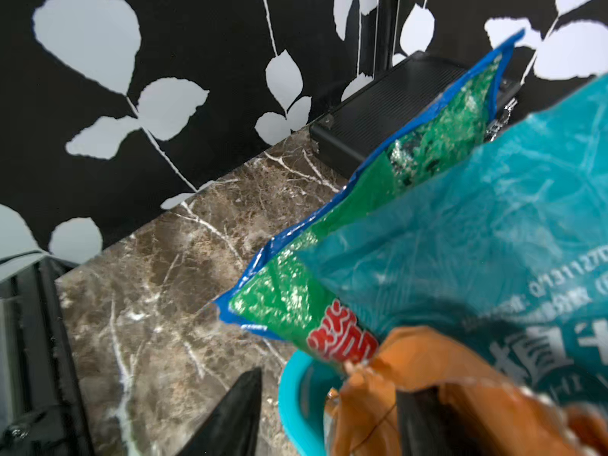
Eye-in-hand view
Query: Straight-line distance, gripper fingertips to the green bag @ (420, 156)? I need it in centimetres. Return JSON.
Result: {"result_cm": 9.7}
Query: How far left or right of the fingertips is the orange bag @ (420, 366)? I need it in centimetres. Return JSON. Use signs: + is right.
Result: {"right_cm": 2.5}
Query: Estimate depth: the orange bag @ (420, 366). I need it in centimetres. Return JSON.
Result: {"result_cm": 6.9}
